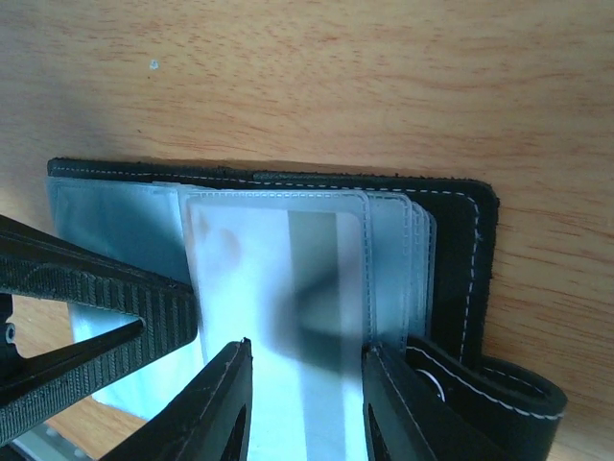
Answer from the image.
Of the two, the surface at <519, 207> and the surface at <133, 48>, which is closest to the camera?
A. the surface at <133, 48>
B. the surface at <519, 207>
B
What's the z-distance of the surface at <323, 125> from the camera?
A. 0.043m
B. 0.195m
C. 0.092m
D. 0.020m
C
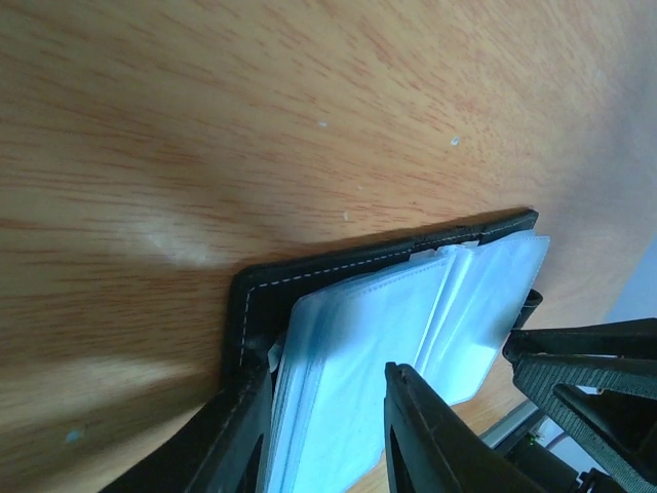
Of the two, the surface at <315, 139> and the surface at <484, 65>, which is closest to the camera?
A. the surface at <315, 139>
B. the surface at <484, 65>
A
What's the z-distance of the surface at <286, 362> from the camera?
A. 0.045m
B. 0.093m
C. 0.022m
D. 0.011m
B
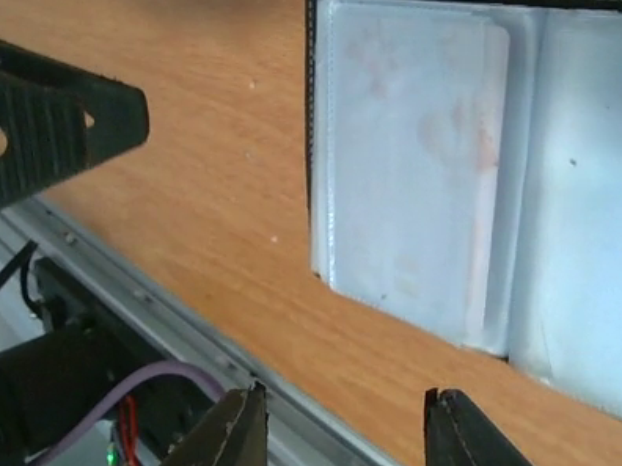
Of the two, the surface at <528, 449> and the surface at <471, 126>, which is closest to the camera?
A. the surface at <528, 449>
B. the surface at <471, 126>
B
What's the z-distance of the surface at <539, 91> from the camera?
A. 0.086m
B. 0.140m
B
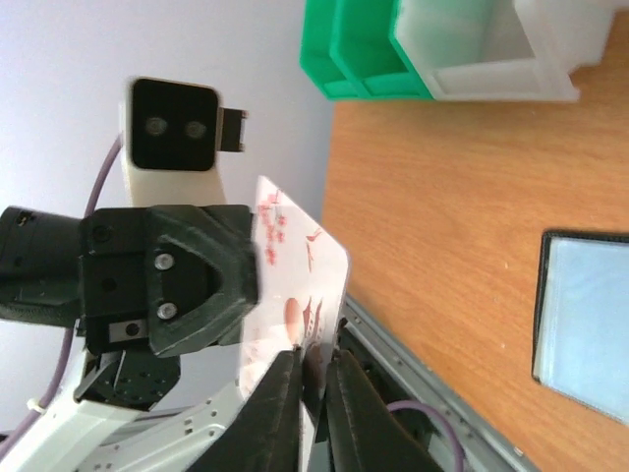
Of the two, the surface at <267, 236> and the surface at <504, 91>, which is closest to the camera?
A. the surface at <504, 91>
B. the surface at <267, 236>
B
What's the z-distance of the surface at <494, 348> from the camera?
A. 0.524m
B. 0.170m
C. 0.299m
C
